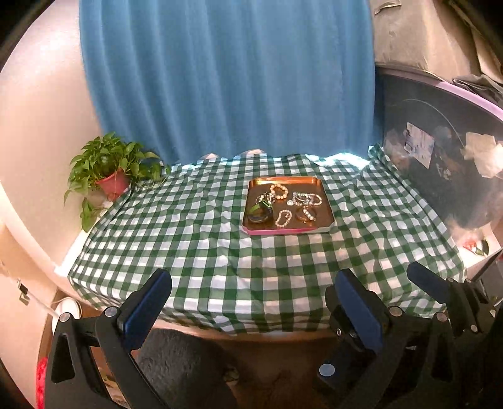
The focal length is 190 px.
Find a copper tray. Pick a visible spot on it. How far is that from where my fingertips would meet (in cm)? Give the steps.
Where the fingertips would meet: at (251, 263), depth ≈ 13.1 cm
Copper tray: at (327, 217), depth ≈ 52.2 cm
Ahead = object depth − fingertip depth = 52.2 − 13.1 = 39.1 cm
Right of the fingertips ≈ 21.5 cm
Down from the fingertips ≈ -2.1 cm
Distance = √(ahead² + right² + down²) = √(39.1² + 21.5² + (-2.1)²) = 44.7 cm
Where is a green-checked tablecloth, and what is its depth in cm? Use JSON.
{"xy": [220, 252], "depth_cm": 46.9}
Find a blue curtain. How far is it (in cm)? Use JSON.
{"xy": [226, 79], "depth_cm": 60.4}
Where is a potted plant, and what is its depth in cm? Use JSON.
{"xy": [110, 170], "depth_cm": 63.7}
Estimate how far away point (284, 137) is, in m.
0.728
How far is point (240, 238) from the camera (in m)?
0.498
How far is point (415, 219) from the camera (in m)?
0.441
